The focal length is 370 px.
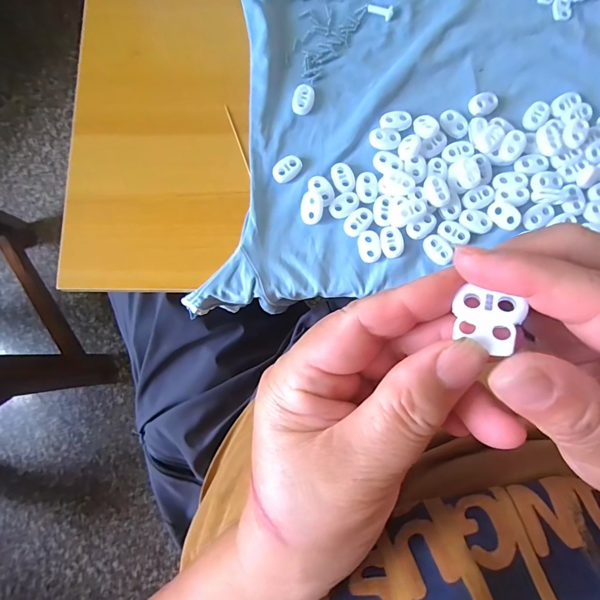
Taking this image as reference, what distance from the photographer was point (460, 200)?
10.25 inches

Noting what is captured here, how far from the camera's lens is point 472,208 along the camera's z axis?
0.849 ft

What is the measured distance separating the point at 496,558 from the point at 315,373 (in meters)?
0.10

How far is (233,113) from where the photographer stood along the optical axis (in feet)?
0.92

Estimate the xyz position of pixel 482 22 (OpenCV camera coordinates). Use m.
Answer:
(0.139, -0.211, 0.283)

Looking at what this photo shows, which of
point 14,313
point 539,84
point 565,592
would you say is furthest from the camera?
point 14,313

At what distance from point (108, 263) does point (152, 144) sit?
0.09 metres

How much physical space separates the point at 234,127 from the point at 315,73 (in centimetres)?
7.3

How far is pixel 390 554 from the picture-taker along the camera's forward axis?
0.514ft

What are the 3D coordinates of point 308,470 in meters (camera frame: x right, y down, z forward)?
(0.003, 0.057, 0.124)

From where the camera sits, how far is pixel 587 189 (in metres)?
0.26

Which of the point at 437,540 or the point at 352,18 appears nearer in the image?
the point at 437,540

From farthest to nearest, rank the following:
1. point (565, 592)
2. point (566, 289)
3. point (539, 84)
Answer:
point (539, 84) > point (565, 592) > point (566, 289)

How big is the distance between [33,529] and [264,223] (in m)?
0.89

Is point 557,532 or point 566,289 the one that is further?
point 557,532

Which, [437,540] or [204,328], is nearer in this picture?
[437,540]

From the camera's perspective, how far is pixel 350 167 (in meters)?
0.27

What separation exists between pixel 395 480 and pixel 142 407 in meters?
0.28

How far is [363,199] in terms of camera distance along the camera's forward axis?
0.26m

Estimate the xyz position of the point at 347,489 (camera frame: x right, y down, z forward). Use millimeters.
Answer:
(15, 61, 119)

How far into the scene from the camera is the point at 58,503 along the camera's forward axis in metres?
0.77

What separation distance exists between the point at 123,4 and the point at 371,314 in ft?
1.20

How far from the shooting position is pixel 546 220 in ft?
0.84
